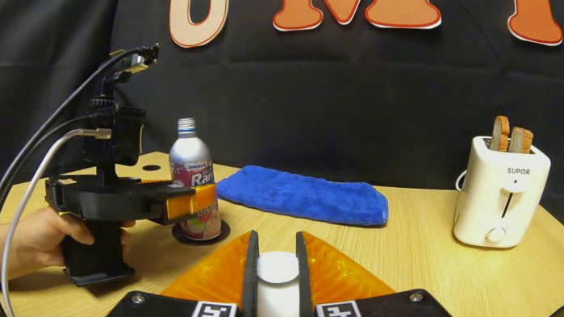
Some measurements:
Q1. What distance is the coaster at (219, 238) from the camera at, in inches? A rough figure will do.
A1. approx. 14 in

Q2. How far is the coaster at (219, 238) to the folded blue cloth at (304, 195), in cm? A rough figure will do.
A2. approx. 19 cm

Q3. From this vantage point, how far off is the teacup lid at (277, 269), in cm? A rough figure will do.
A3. approx. 12 cm

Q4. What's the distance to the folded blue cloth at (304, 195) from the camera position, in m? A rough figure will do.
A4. approx. 0.49 m

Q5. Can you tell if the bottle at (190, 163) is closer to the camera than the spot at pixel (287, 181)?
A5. yes

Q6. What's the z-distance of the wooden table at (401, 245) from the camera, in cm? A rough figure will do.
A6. approx. 33 cm

